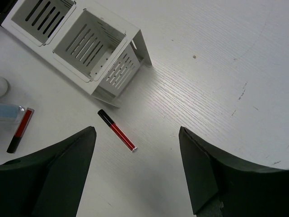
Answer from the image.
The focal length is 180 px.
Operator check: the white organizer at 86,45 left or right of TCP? Left
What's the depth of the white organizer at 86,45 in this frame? 11.4 inches
